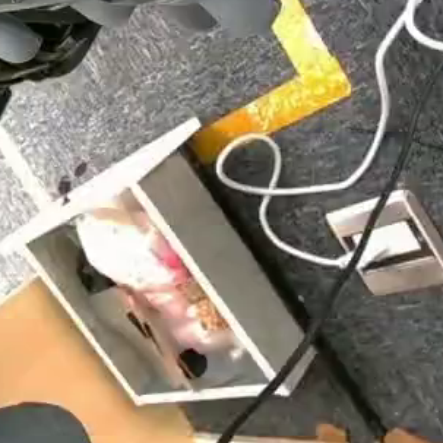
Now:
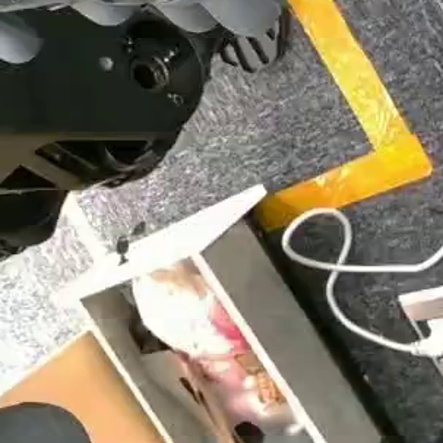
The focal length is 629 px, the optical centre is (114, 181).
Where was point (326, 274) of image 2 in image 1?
[259, 199]
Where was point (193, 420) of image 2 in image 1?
[142, 355]
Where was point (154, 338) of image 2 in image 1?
[100, 276]
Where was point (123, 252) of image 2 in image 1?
[65, 193]
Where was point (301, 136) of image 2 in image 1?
[231, 66]
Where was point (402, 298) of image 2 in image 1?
[330, 217]
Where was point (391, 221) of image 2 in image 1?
[316, 143]
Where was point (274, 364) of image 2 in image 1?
[214, 290]
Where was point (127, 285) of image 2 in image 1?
[72, 226]
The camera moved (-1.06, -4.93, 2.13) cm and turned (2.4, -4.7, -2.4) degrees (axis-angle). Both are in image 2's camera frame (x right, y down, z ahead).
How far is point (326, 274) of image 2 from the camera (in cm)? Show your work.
Match in image 1: (259, 199)
Lens distortion: small
Without the rotation = (259, 199) rotated by (-2.4, 4.7, 2.4) degrees = (313, 233)
Shift in y = 233 − 274 = -41 px
Pixels from centre = 233 − 181 = 52 px
Depth = (focal length × move down − pixels from centre × move ahead) ÷ shift = (629 × (-4.93) − 52 × 2.13) ÷ (-41) = (-3100.97 − 110.76) ÷ (-41) = -3211.73 ÷ (-41) = 78.3 cm
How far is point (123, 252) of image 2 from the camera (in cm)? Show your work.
Match in image 1: (65, 193)
Lens distortion: small
Without the rotation = (65, 193) rotated by (-2.4, 4.7, 2.4) degrees = (116, 218)
Shift in y = 218 − 252 = -34 px
Pixels from centre = 218 − 181 = 37 px
Depth = (focal length × move down − pixels from centre × move ahead) ÷ shift = (629 × (-4.93) − 37 × 2.13) ÷ (-34) = (-3100.97 − 78.81) ÷ (-34) = -3179.78 ÷ (-34) = 93.5 cm
